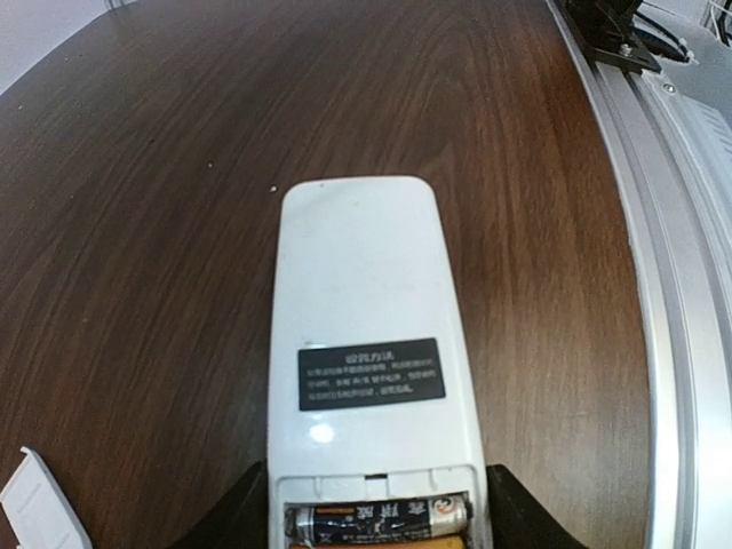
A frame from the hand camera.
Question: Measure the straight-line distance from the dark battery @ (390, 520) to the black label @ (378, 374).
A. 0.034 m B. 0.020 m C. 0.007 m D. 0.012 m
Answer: A

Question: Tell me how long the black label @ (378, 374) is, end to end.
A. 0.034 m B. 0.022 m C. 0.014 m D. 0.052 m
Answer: A

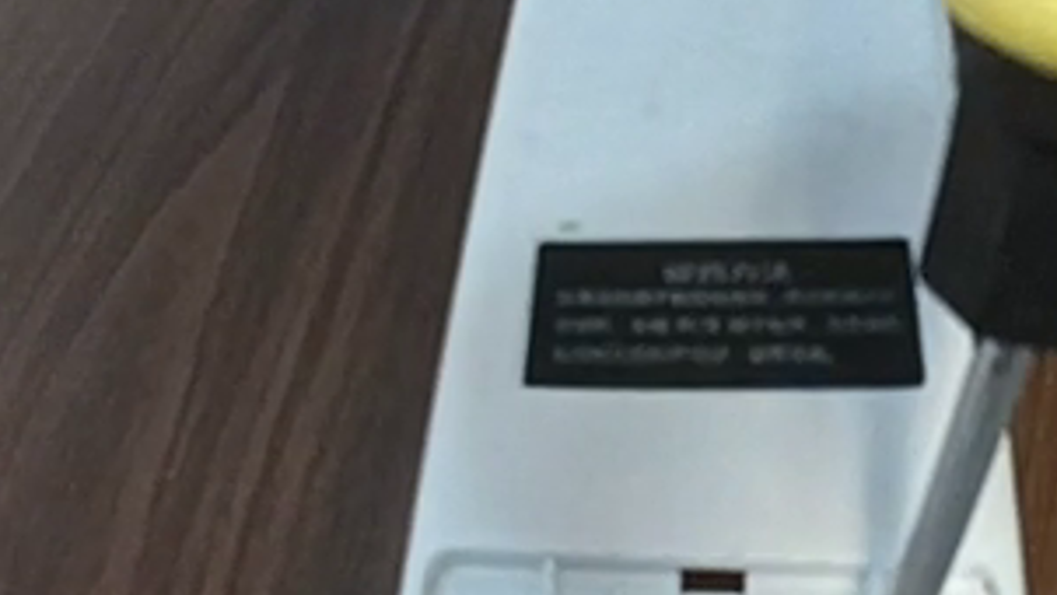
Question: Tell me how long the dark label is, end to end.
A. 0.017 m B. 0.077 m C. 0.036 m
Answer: C

